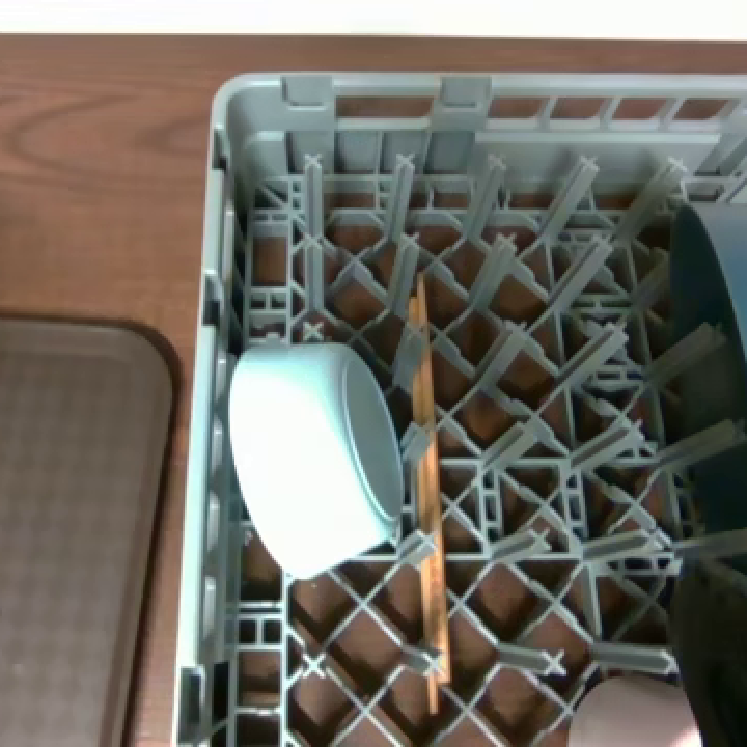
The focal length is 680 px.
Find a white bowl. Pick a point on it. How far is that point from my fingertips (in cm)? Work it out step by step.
Where the fingertips would meet: at (326, 616), depth: about 9.5 cm
White bowl: at (318, 465), depth: about 29.3 cm
Forward = object depth - fingertip depth = 29.3 - 9.5 = 19.8 cm
Right of the fingertips: about -0.4 cm
Down from the fingertips: about 0.7 cm
Straight-line distance = sqrt(forward^2 + right^2 + down^2) = sqrt(19.8^2 + (-0.4)^2 + 0.7^2) = 19.8 cm
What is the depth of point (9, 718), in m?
0.364
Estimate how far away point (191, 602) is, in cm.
29.4
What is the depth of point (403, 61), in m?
0.531
